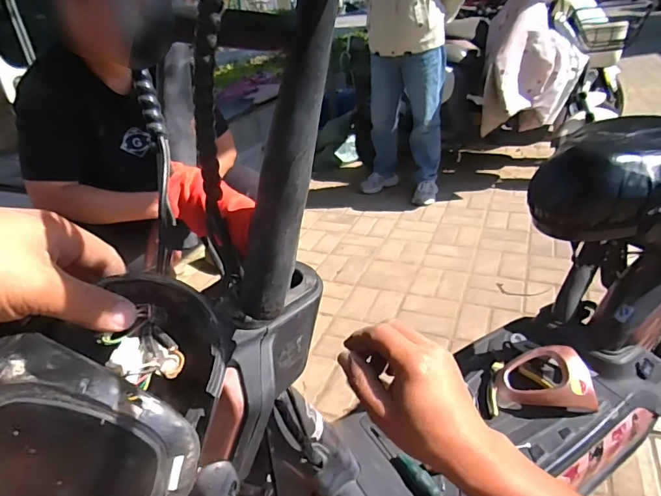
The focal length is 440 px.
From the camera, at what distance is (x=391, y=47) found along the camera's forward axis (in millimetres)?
1867

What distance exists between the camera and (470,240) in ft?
5.901

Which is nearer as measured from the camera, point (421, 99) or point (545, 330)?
point (545, 330)

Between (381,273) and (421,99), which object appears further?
(421,99)

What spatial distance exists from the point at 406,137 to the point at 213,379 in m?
2.110

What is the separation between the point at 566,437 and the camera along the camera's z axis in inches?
26.20

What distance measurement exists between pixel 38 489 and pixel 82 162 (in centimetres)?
103.5

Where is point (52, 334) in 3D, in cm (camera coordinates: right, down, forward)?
(-16.7, 5.2, 26.2)

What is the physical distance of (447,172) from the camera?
2.467m

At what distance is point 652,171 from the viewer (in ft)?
1.801

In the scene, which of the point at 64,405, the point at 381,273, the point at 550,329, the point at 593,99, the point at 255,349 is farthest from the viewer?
the point at 593,99

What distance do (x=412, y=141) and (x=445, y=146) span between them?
0.487 metres

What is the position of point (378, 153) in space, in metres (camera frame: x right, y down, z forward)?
(0.250, -0.495, 2.284)

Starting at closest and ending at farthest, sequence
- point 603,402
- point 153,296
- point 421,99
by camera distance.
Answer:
1. point 153,296
2. point 603,402
3. point 421,99

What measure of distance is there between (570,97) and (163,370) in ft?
7.463

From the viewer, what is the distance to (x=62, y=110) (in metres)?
1.012

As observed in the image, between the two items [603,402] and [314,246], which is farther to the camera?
[314,246]

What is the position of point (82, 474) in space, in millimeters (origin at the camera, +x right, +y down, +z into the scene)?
(-116, 106, 204)

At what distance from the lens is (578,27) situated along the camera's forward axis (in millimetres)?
1927

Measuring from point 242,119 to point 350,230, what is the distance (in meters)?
0.962

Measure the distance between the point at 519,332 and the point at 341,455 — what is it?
18.13 inches

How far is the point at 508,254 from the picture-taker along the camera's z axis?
5.487 feet

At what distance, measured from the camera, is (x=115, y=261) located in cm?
27.4
